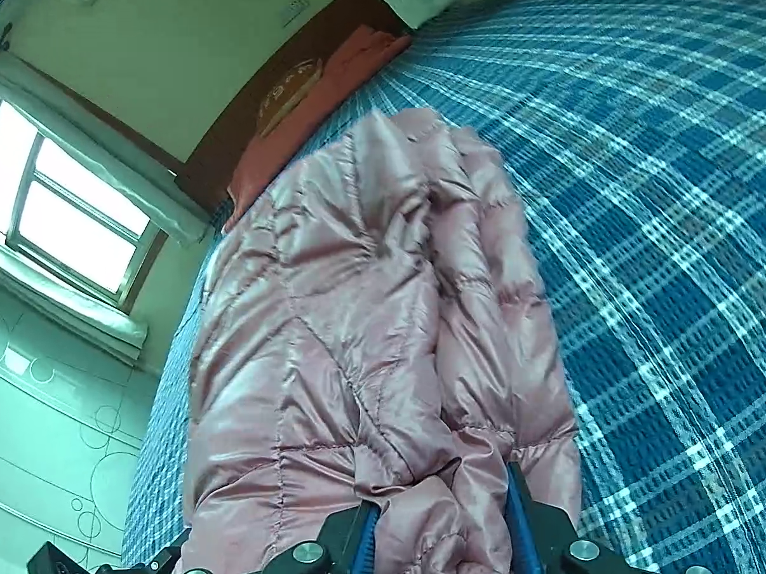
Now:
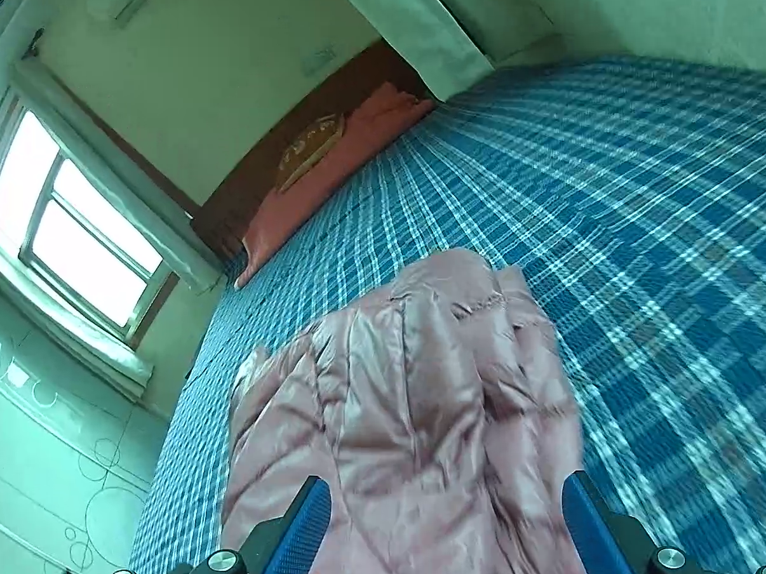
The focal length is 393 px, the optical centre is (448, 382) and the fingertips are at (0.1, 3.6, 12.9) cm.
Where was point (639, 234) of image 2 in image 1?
[588, 85]
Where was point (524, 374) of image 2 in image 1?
[466, 175]
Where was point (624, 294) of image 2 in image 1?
[573, 127]
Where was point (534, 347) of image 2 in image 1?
[481, 166]
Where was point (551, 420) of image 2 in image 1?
[493, 210]
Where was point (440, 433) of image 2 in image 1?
[387, 221]
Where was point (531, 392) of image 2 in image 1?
[472, 187]
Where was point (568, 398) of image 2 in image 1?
[511, 195]
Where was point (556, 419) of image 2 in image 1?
[498, 209]
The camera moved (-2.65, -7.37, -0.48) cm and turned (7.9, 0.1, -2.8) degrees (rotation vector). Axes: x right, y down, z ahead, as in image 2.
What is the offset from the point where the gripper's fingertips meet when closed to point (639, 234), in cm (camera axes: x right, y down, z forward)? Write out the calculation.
In image 1: (588, 85)
Lens distortion: too large to triangulate
Estimated depth ≈ 24.5 cm
Right of the camera ≈ 13.8 cm
Down from the camera ≈ -10.7 cm
From the fingertips = (right, down, depth) − fingertips = (13.8, -10.7, 24.5) − (0.1, 3.6, 12.9) = (13.7, -14.3, 11.6) cm
Between the fingers? no
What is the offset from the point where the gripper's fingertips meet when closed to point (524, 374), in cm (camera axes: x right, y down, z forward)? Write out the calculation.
In image 1: (466, 175)
Lens distortion: too large to triangulate
Estimated depth ≈ 21.0 cm
Right of the camera = (x − centre x) × depth / focal length = (524 − 448) × 21.0 / 393 = 4.1 cm
Down from the camera = (y − centre y) × depth / focal length = (374 − 382) × 21.0 / 393 = -0.4 cm
From the fingertips = (right, down, depth) − fingertips = (4.1, -0.4, 21.0) − (0.1, 3.6, 12.9) = (4.0, -4.0, 8.1) cm
Between the fingers? no
